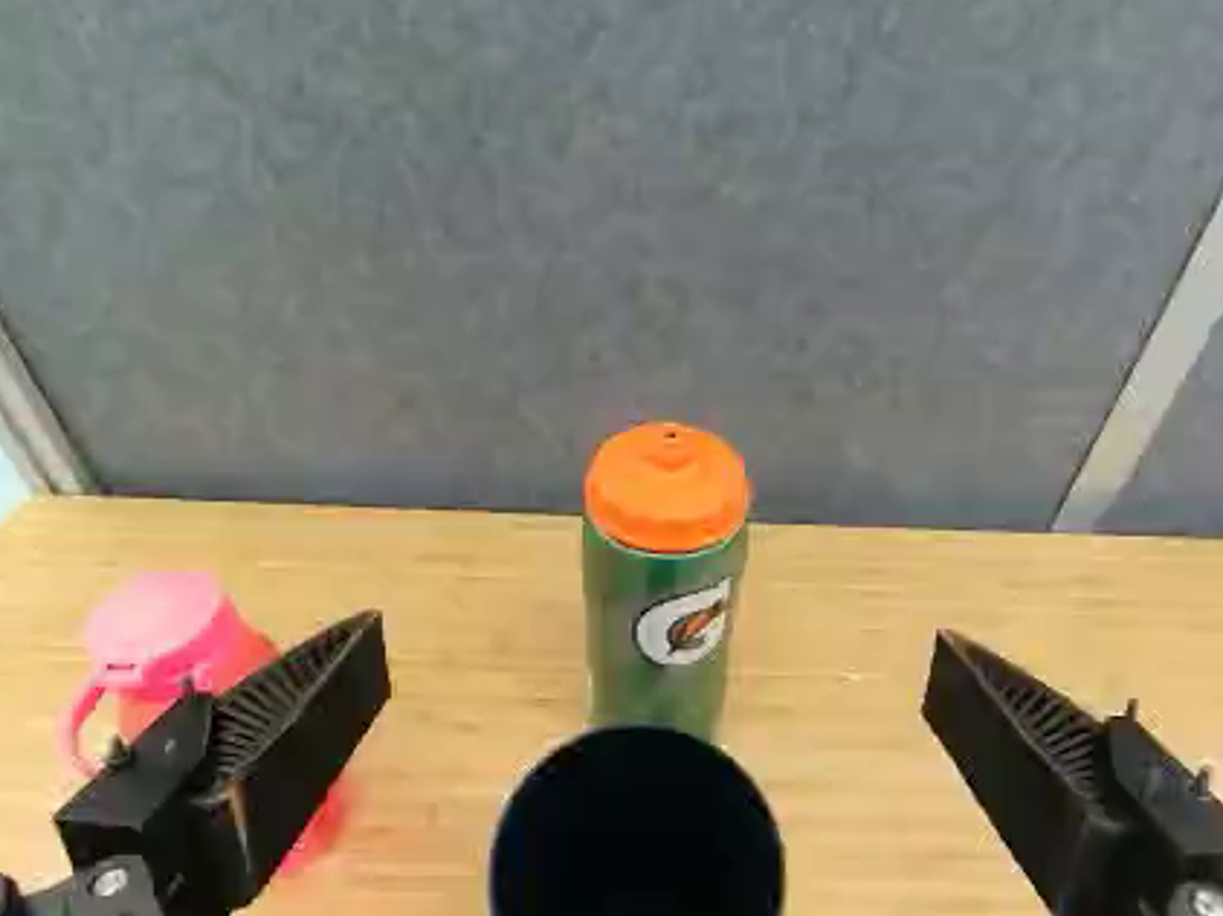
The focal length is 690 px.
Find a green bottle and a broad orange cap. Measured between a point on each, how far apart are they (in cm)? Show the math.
Green bottle: pixel (633, 601), depth ~ 29.4 cm
Broad orange cap: pixel (668, 488), depth ~ 27.6 cm
Offset in the image plane ~ 5.0 cm
Depth offset = 29.4 - 27.6 = 1.8 cm
Straight-line distance = sqrt(offset in the image plane**2 + depth offset**2) = sqrt(5.0**2 + 1.8**2) = 5.3 cm
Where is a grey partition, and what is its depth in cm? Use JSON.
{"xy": [575, 140], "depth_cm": 41.0}
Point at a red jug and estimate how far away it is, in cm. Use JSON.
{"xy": [157, 639], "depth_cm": 25.5}
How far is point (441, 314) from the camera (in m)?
0.481
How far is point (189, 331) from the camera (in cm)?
49.1
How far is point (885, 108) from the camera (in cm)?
39.7
